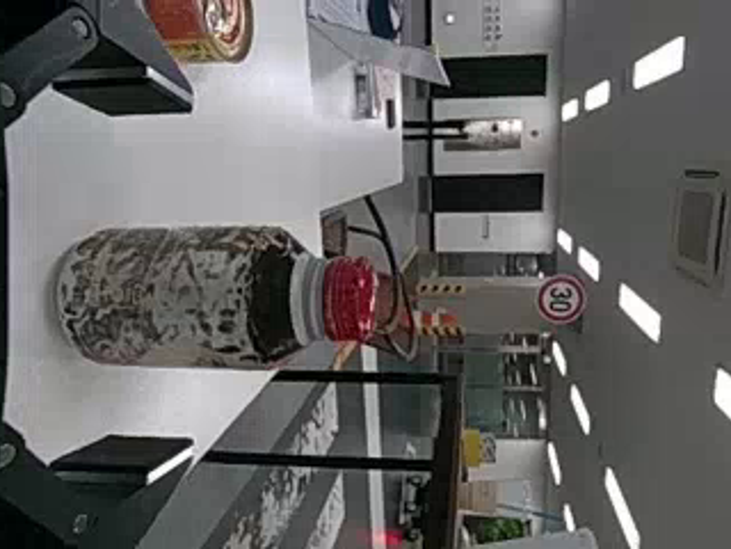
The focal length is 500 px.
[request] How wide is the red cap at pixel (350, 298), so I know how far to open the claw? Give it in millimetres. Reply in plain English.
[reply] Measured across, the red cap at pixel (350, 298) comes to 23 mm.
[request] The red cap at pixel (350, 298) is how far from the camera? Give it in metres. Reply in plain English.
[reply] The camera sees the red cap at pixel (350, 298) at a depth of 0.216 m.
